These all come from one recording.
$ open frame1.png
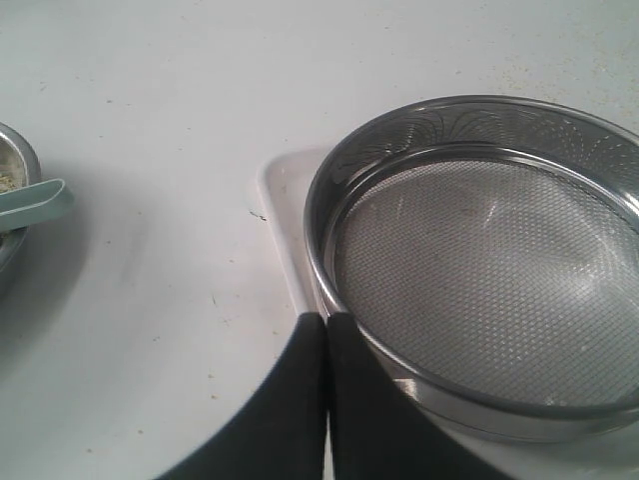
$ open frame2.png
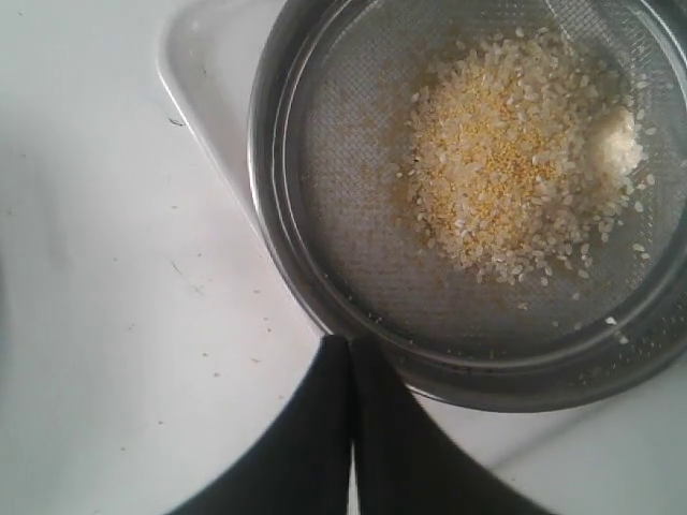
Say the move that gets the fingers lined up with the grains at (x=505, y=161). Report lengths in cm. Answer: 7.1 centimetres to the right and 1.9 centimetres up, then it's aligned.
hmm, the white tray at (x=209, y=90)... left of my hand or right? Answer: left
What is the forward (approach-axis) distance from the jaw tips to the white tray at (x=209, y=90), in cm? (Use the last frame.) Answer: About 16.6 centimetres, forward only.
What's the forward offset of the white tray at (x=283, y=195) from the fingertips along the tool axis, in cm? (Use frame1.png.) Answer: 22.0 centimetres or so.
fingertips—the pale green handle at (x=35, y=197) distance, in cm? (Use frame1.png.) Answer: Around 20.3 centimetres, I'd say.
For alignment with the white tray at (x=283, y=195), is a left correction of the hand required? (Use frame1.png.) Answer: yep
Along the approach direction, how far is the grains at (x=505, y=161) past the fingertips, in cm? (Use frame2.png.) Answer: Around 13.2 centimetres to go.
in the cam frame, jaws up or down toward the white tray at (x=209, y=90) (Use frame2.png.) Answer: It has to go up to point at the white tray at (x=209, y=90).
